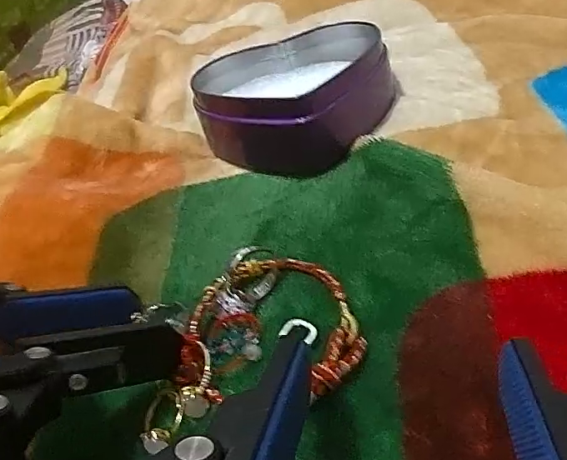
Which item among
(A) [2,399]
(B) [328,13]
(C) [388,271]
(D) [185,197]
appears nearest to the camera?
(A) [2,399]

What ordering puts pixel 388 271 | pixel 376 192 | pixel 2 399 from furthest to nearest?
pixel 376 192 > pixel 388 271 > pixel 2 399

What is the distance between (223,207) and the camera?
0.219 meters

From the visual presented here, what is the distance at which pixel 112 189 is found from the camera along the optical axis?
24.8 cm

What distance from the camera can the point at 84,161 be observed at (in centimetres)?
27.4

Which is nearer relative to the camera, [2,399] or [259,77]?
[2,399]

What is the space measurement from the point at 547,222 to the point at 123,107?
0.265 metres

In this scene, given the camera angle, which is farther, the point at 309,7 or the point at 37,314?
the point at 309,7

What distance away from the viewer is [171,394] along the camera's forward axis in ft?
0.503

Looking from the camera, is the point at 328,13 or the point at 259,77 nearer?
the point at 259,77

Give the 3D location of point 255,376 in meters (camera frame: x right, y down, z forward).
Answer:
(-0.009, 0.043, 0.150)

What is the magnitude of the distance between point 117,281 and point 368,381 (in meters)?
0.113

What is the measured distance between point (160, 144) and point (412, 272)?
0.171 meters

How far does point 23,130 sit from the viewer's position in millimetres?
297

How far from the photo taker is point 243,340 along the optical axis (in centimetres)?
16.2

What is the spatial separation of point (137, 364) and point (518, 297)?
115 millimetres

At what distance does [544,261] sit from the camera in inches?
5.46

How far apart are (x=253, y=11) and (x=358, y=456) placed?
1.094 feet

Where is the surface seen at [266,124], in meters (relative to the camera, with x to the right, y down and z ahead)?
(-0.008, -0.043, 0.210)

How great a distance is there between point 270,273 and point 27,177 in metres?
0.149

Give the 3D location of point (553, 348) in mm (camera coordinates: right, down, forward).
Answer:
(71, 32, 121)

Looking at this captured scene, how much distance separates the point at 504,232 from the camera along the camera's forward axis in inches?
5.96

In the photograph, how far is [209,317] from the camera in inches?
6.84
